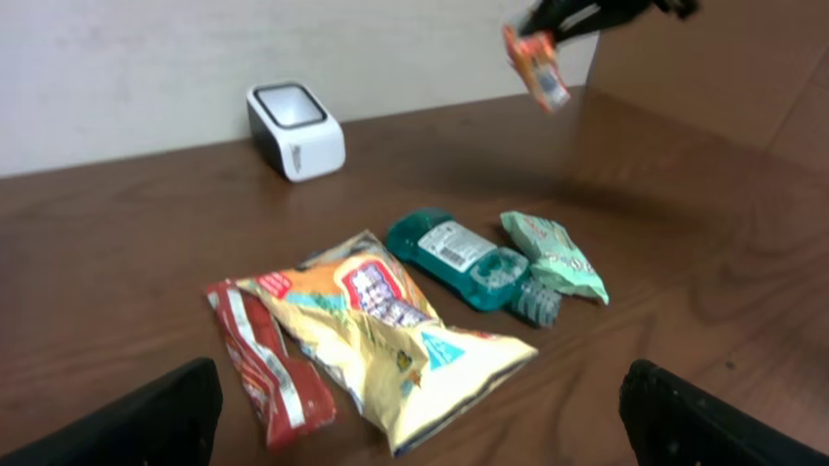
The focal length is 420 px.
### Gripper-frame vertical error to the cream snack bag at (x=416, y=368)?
down: 110mm

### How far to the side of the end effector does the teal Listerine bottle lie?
right: 58mm

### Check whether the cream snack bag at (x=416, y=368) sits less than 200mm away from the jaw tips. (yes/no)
yes

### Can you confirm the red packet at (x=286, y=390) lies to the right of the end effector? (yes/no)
no

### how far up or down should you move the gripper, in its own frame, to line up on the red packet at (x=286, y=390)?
down: 134mm

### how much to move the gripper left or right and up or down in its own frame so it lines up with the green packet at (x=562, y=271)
right: 133mm / down: 127mm

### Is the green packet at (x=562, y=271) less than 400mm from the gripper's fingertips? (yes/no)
yes

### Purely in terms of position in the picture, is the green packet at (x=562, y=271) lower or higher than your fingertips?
higher

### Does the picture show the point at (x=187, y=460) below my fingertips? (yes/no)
yes

